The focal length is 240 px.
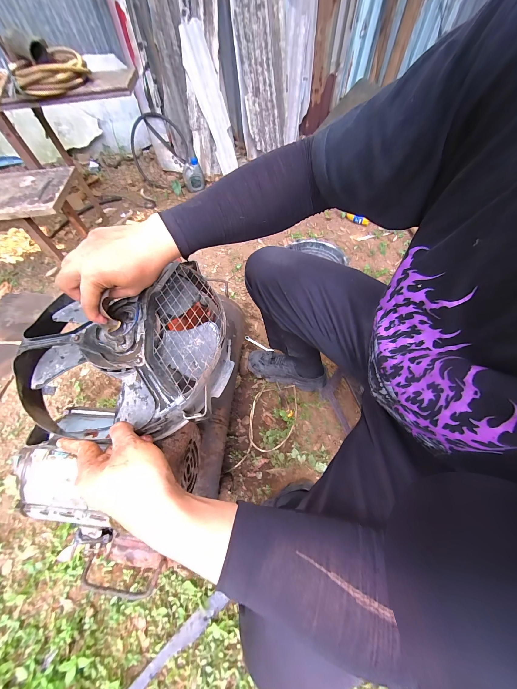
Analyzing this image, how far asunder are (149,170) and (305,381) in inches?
73.42

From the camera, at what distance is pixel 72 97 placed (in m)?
0.835

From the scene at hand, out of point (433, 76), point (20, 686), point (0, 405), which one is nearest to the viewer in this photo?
point (433, 76)

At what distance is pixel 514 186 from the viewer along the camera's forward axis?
0.556 feet

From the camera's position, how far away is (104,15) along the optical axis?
1180mm

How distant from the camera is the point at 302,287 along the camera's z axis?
1.727ft

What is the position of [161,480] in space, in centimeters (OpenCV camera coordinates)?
(-9.2, 12.9, 22.8)

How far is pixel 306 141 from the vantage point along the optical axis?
0.305m

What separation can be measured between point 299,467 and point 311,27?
1.977m

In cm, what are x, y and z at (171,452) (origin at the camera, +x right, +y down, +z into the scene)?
(-11.9, 14.8, 33.0)

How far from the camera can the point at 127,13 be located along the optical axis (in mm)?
1132

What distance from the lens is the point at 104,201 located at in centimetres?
149.0

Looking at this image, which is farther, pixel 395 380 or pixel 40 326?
pixel 40 326

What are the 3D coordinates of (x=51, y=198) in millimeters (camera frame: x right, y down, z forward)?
(-728, -512, 840)

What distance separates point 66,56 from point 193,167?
28.47 inches

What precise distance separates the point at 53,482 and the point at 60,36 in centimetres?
218.0

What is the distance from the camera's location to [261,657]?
24.3cm

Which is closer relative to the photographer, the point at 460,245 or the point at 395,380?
the point at 460,245

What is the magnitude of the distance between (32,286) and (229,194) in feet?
4.477

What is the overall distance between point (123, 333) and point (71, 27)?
202.4 centimetres

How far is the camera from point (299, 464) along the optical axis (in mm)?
747

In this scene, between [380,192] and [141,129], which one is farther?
[141,129]

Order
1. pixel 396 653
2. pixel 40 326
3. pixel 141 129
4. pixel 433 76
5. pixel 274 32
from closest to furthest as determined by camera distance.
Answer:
pixel 396 653 < pixel 433 76 < pixel 40 326 < pixel 274 32 < pixel 141 129
